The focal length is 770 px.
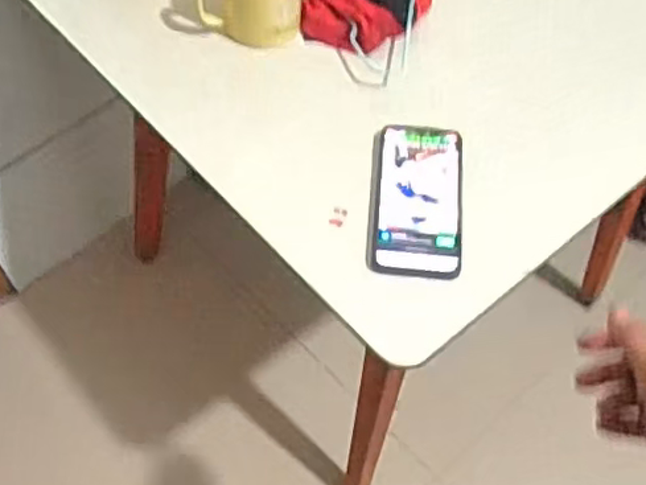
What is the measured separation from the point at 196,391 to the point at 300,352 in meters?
0.239

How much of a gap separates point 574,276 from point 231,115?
91.0cm

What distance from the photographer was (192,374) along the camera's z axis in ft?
4.982

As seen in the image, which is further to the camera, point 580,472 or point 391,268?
point 580,472

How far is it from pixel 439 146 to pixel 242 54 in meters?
0.253

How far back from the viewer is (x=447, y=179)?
0.764 m

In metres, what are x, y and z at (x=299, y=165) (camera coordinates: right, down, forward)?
(-0.025, -0.077, 0.790)

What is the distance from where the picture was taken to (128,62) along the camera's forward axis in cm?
85.0

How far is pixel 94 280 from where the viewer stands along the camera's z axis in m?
1.513

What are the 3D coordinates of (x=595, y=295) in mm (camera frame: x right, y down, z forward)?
(507, 101, 1454)

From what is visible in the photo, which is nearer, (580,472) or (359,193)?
(359,193)

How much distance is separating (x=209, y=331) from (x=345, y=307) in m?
0.859

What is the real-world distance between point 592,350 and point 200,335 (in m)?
1.069

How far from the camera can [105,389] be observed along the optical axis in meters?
1.529

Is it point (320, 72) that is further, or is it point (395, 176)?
point (320, 72)

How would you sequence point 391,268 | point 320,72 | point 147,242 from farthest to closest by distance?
point 147,242
point 320,72
point 391,268

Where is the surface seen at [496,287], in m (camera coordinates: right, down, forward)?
(0.156, 0.042, 0.703)

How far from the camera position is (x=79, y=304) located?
4.968 feet

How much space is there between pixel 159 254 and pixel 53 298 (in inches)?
9.06

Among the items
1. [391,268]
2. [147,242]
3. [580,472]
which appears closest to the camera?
[391,268]

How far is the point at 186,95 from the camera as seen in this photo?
2.730 feet

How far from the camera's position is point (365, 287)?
709 millimetres

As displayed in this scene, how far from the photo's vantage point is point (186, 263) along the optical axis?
150.0cm
